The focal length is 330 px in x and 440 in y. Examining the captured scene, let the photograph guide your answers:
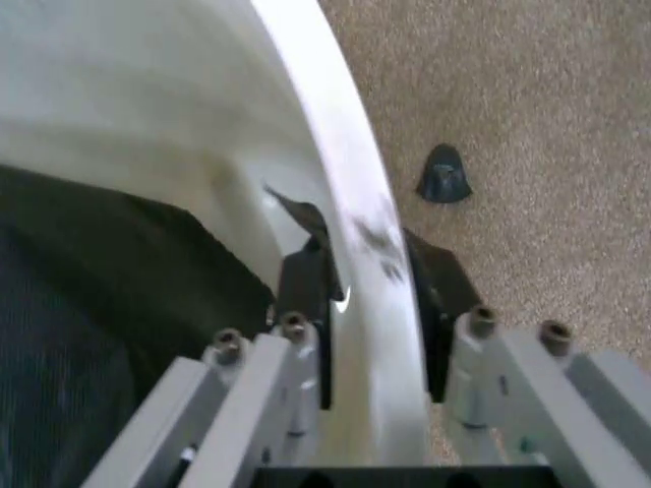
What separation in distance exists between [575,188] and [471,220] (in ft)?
0.294

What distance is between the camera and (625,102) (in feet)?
0.929

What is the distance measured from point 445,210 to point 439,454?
17.5 cm

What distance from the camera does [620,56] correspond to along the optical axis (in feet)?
0.929

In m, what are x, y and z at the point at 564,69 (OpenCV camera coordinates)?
(0.214, -0.118, 0.291)

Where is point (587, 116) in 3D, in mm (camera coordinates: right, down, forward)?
(233, -86, 289)

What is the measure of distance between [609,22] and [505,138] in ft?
0.358

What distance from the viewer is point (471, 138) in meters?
0.305

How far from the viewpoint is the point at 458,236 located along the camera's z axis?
1.014 feet

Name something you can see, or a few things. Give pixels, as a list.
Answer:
- garbage bag (92,306)

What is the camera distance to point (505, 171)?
30.1 cm

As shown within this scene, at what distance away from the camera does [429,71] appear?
0.311 metres

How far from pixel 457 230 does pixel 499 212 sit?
3.9 cm

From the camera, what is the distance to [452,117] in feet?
1.010

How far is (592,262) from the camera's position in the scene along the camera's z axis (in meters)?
0.290
